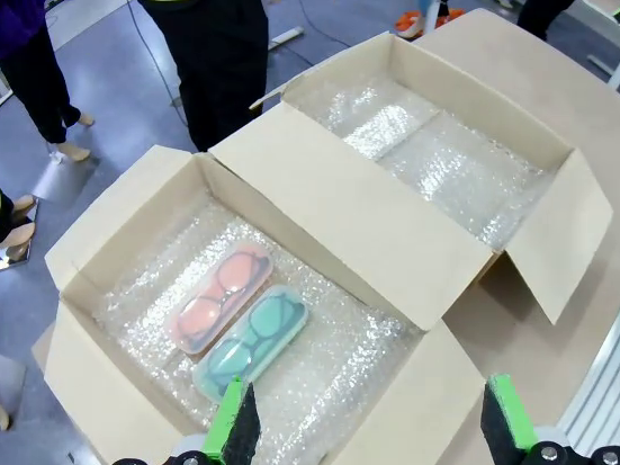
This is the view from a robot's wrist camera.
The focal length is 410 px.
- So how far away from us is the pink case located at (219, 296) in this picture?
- About 20.0 in
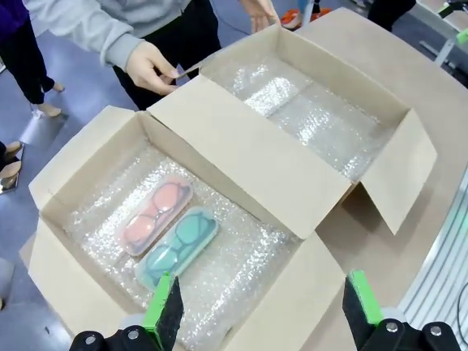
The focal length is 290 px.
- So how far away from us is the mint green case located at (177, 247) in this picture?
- About 17.7 in
